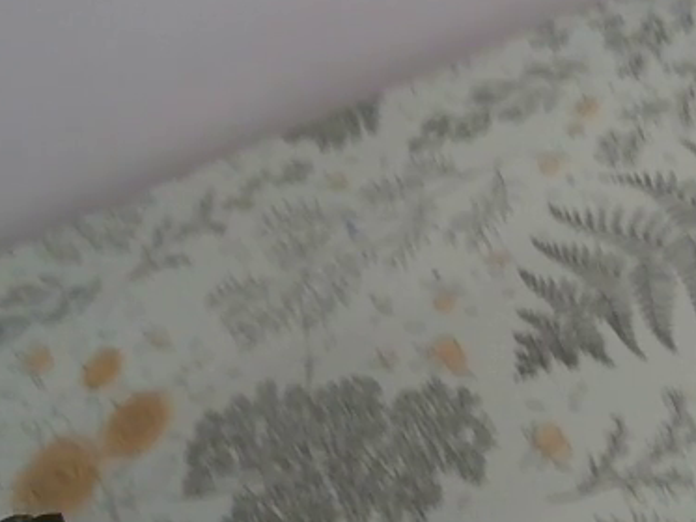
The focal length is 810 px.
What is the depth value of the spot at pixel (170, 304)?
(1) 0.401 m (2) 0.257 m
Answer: 1
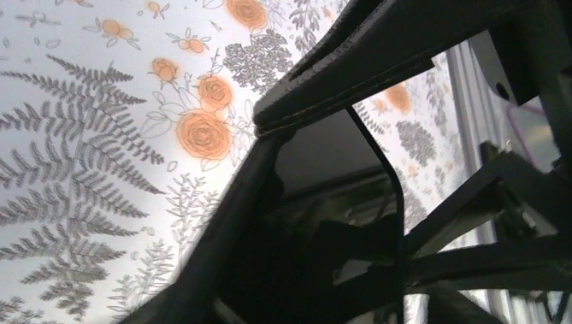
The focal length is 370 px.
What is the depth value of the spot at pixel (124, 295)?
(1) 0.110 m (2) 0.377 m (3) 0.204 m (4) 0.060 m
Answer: 3
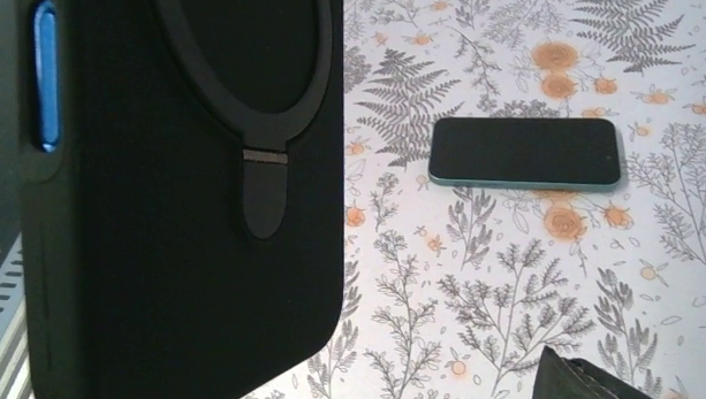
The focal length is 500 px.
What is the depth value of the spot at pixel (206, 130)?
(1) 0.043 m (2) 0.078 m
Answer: 2
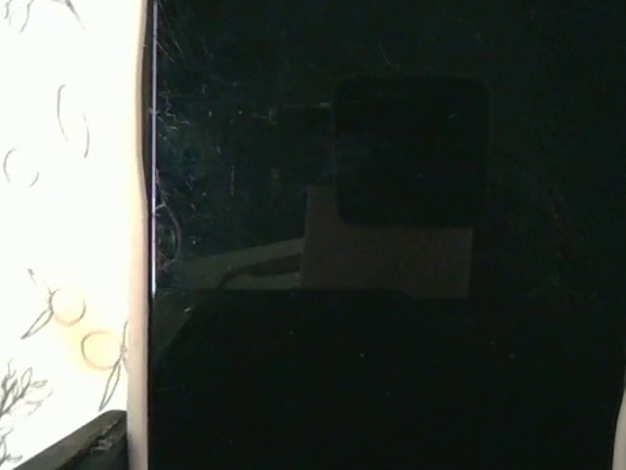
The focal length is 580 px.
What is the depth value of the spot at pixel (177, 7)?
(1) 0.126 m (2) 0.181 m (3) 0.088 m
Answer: 3
